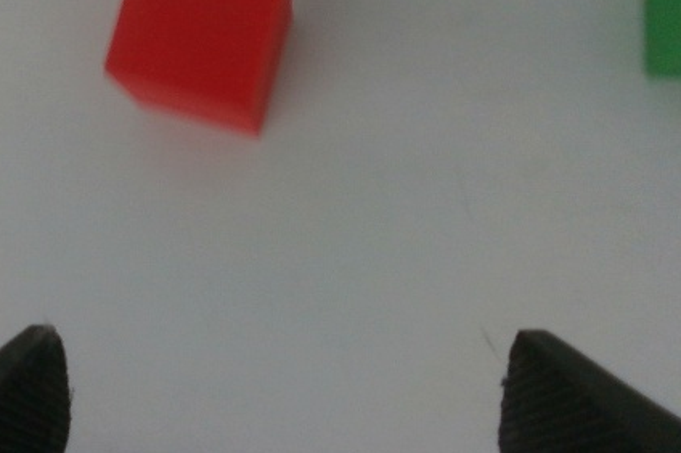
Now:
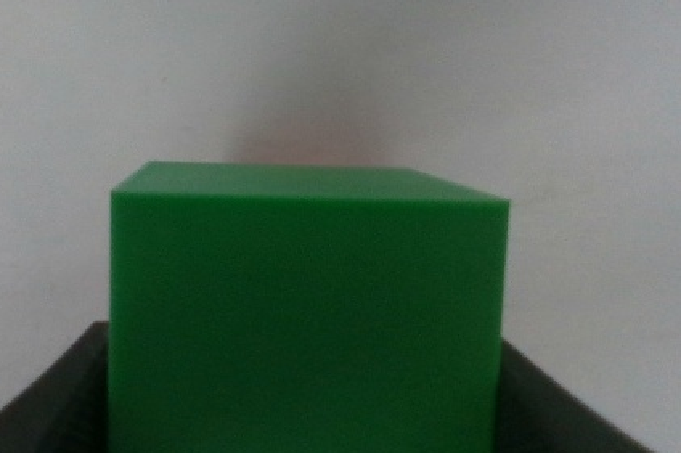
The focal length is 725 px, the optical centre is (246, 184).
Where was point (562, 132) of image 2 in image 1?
[226, 424]
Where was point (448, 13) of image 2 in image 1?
[178, 314]
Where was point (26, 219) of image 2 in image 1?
out of view
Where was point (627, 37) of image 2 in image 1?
[290, 374]
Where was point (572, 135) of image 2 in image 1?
[231, 429]
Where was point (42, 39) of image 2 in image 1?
out of view
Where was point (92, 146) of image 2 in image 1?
out of view
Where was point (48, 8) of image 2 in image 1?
out of view
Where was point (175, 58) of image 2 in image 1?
out of view
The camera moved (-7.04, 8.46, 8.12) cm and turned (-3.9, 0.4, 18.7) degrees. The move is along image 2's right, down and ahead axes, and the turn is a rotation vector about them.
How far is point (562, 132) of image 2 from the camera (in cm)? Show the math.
In image 1: (226, 424)
Lens distortion: small
Without the rotation = (226, 424) rotated by (3.9, -0.4, -18.7) degrees = (290, 366)
Shift in x = 290 - 562 = -272 px
Pixels from centre = 290 - 246 = 44 px
Depth = (focal length · move right - pixels from centre · move ahead) / shift = (725 · (-7.04) - 44 · 8.12) / (-272) = (-5104 - 357.28) / (-272) = -5461.28 / (-272) = 20.1 cm
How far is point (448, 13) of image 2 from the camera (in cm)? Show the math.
In image 1: (178, 314)
Lens distortion: small
Without the rotation = (178, 314) rotated by (3.9, -0.4, -18.7) degrees = (211, 280)
Shift in y = 280 - 13 = 267 px
Pixels from centre = 280 - 184 = 96 px
Depth = (focal length · move down - pixels from centre · move ahead) / shift = (725 · 8.46 - 96 · 8.12) / 267 = (6133.5 - 779.52) / 267 = 5353.98 / 267 = 20.1 cm
